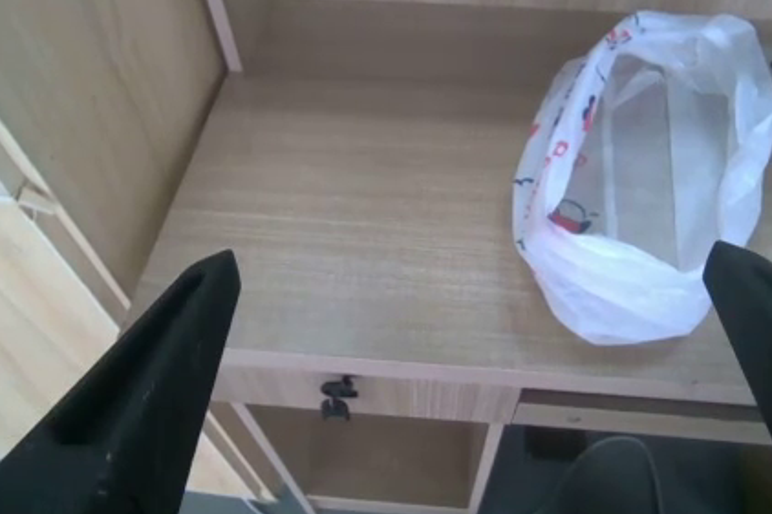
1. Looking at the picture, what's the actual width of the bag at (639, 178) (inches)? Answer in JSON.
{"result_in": 7.5}
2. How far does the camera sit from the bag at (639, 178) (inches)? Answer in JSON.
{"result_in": 22.2}
